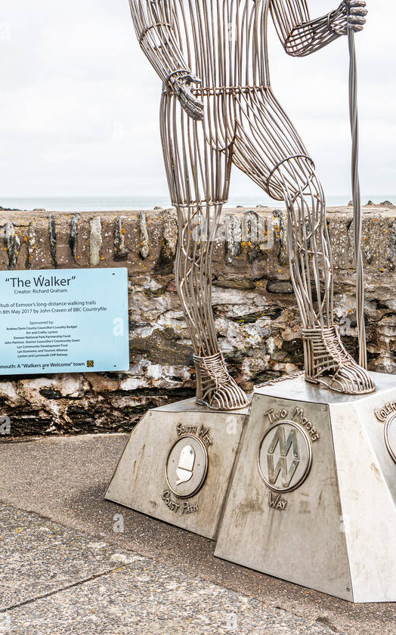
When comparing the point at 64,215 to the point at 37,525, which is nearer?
the point at 37,525

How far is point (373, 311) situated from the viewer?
4553mm

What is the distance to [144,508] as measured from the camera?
148 inches

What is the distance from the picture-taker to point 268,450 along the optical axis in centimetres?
325

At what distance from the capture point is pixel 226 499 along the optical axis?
136 inches

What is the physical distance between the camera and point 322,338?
3.36 meters

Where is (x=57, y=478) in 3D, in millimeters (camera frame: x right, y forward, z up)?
(-698, 4241, -802)

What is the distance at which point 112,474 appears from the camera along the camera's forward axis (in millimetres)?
4288

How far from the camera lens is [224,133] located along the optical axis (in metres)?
3.49

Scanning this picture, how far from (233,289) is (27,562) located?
2.06 meters

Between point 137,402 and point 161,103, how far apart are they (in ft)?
6.57

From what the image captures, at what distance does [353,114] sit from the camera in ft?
11.1

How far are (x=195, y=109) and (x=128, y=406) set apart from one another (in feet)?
7.36

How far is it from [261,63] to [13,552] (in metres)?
2.23

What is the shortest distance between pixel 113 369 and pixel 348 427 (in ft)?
6.72

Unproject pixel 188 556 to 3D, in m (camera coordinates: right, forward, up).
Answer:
(-0.03, 3.29, -0.92)

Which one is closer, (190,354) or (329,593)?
(329,593)

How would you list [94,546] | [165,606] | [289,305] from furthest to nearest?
[289,305] > [94,546] > [165,606]

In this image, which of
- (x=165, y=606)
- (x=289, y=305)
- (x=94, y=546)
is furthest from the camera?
(x=289, y=305)

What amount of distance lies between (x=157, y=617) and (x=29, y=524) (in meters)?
1.05

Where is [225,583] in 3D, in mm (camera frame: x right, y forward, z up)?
(101, 3048, -951)

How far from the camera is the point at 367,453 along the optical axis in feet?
9.99

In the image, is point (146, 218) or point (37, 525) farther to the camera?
point (146, 218)
